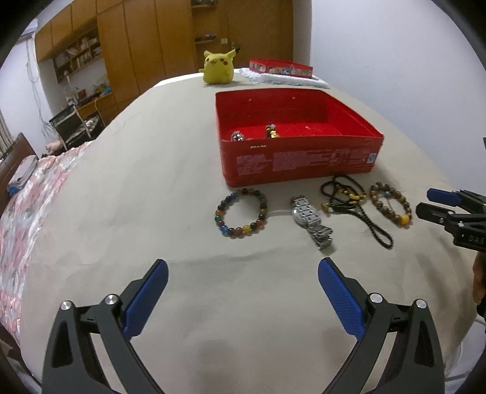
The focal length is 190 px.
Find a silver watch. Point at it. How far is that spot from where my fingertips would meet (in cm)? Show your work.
Where the fingertips would meet: pixel (243, 254), depth ≈ 13.1 cm
Silver watch: pixel (306, 216), depth ≈ 19.7 cm
Ahead = object depth − fingertip depth = 19.7 − 13.1 = 6.6 cm
Right of the fingertips ≈ 7.0 cm
Down from the fingertips ≈ -2.3 cm
Distance = √(ahead² + right² + down²) = √(6.6² + 7.0² + (-2.3)²) = 9.9 cm
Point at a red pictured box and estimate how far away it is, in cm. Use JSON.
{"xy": [324, 138], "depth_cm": 20.3}
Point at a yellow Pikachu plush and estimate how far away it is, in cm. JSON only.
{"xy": [218, 70], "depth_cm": 58.2}
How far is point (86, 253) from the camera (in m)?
0.177
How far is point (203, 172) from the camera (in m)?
0.264
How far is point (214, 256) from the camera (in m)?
0.178
